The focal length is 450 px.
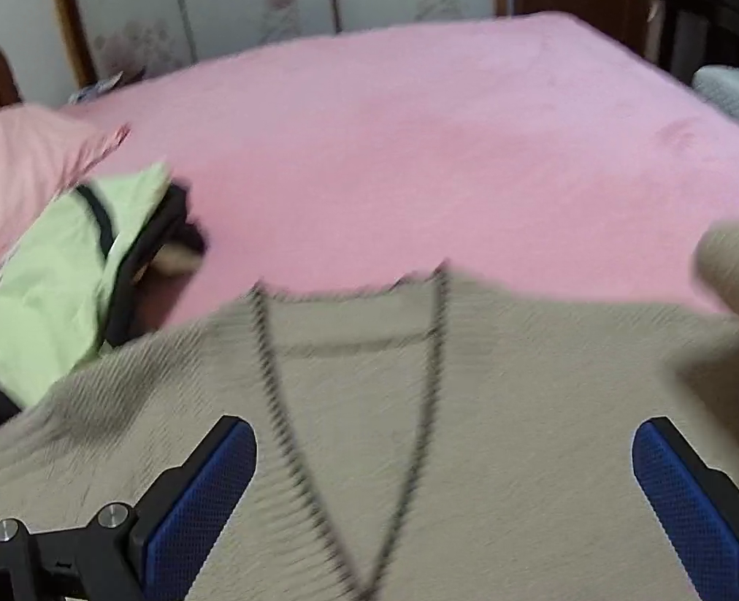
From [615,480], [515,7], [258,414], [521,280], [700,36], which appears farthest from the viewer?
[515,7]

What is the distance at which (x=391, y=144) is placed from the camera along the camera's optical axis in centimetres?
56.7

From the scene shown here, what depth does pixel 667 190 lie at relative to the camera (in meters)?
0.403

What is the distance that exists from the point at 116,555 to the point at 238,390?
260 millimetres

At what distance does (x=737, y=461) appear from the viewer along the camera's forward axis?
195mm

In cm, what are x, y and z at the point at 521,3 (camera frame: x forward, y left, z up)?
(207.5, -81.3, 172.7)

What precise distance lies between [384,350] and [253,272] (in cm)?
17.2

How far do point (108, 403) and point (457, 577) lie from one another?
26.5cm

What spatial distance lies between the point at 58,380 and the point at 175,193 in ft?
0.737

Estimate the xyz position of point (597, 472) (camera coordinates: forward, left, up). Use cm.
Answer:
(22.1, -12.8, -10.1)

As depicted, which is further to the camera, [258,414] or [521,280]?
[521,280]

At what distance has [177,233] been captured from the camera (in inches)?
16.69

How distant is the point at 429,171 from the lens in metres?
0.498

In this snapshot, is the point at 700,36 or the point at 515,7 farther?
the point at 515,7

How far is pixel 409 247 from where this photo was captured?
1.333 feet

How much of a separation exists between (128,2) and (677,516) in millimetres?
2452

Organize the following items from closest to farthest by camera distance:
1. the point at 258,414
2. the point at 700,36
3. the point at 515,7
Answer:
the point at 258,414
the point at 700,36
the point at 515,7

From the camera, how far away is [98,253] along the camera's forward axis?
36.7cm

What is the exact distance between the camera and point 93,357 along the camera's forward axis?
0.995 feet

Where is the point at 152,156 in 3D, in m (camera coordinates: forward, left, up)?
(0.746, 0.417, 0.262)

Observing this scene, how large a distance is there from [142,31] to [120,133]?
1307 mm

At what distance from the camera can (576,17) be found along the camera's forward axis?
210.2cm

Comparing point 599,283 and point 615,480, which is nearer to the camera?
point 615,480
